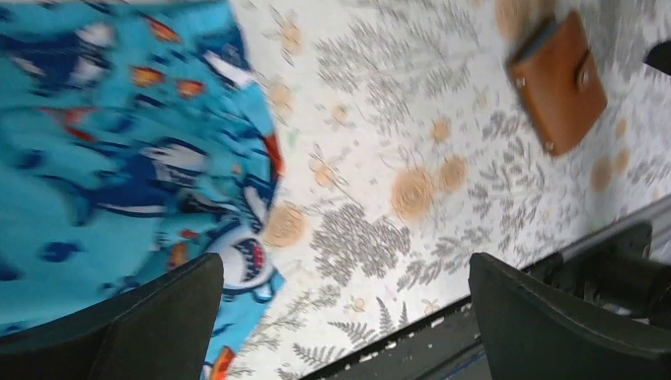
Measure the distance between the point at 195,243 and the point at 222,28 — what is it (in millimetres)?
105

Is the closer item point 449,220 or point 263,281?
point 263,281

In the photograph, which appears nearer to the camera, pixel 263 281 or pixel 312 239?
pixel 263 281

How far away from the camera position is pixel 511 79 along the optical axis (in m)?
0.352

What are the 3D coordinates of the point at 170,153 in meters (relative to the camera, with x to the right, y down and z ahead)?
(-0.068, -0.015, 0.177)

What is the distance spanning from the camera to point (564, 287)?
434mm

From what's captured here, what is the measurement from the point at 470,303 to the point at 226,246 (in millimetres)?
251

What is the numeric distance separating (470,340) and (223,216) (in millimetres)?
279

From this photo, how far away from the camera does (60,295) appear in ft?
0.569

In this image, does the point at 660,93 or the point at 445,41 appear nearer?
the point at 445,41

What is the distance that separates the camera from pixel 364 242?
0.308 meters

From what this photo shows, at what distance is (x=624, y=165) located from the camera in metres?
0.466

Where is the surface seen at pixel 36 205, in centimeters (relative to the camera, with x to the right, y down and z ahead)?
(-11.5, 0.6, 16.7)

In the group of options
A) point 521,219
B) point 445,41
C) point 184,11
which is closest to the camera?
point 184,11

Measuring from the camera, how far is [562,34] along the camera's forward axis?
0.339 metres

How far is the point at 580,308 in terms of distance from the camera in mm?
88

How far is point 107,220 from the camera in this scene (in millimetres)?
173

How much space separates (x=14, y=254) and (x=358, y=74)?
20.7cm

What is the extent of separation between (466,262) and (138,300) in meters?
0.314

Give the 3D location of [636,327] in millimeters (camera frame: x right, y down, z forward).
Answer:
(58, 27, 78)

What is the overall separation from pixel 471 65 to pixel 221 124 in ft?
0.676

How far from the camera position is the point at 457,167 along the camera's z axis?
34.0cm

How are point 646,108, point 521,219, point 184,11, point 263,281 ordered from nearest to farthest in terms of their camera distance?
1. point 184,11
2. point 263,281
3. point 521,219
4. point 646,108
